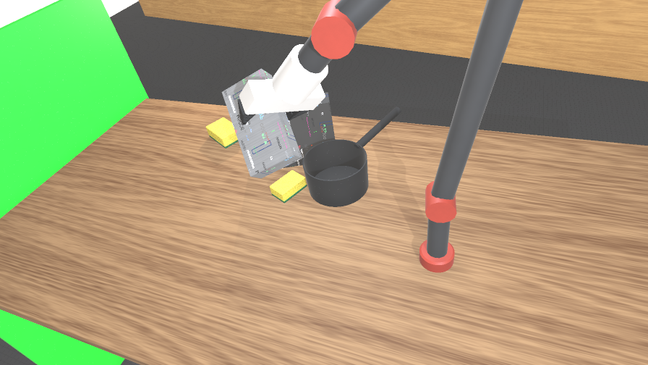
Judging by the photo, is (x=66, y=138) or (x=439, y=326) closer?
(x=439, y=326)

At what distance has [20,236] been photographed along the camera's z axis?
45.64 inches

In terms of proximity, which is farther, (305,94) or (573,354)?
(573,354)

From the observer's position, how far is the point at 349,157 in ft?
3.79

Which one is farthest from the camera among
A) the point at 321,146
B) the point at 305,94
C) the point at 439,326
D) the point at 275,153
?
the point at 321,146

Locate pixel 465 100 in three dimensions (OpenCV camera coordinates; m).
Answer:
(0.212, -0.123, 0.614)

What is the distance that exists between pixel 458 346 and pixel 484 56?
1.703 ft

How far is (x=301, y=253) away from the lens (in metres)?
0.97

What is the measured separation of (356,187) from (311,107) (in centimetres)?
38.3

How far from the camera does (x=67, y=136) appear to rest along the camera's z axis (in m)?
1.39

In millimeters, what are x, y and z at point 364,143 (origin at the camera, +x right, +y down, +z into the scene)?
(111, -107, 1109)

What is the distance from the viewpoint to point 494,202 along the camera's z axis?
100.8cm

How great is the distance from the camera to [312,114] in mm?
1106

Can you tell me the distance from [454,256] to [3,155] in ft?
4.27

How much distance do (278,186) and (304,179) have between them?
0.07 m

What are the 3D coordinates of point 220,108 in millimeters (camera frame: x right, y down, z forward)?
(-386, -275, 1534)

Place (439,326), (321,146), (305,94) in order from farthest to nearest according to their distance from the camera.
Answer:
(321,146) → (439,326) → (305,94)

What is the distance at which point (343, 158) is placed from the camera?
3.825 ft

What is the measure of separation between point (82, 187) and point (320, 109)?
2.650ft

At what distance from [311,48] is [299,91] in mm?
73

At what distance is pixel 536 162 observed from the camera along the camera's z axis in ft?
3.58

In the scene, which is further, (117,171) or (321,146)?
(117,171)

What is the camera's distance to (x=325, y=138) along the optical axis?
1.16 metres
